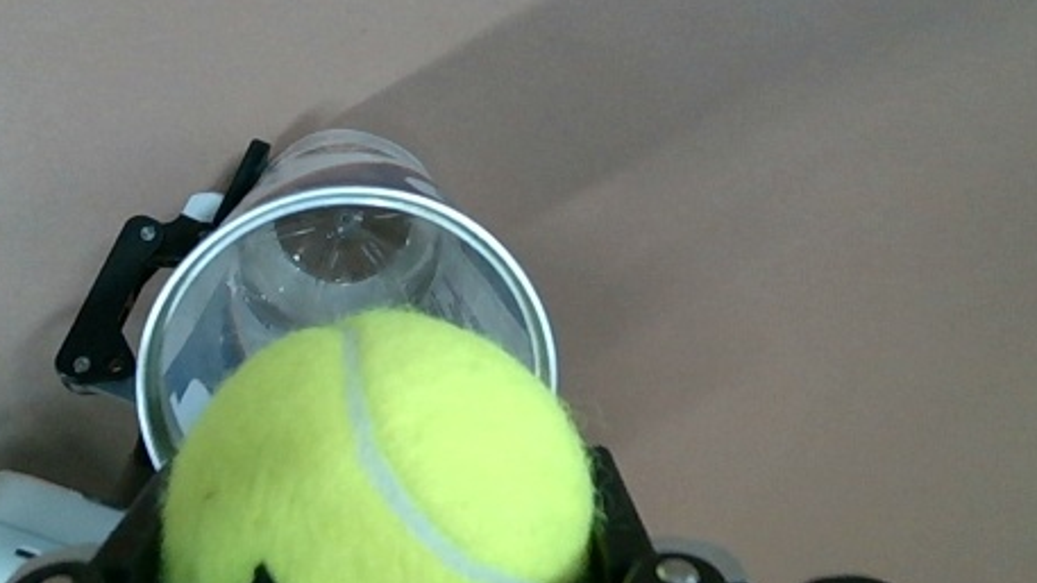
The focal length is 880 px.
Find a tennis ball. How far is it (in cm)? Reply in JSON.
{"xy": [380, 511], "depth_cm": 10.8}
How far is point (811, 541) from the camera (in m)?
0.416
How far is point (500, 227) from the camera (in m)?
0.371
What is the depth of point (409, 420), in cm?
11.6
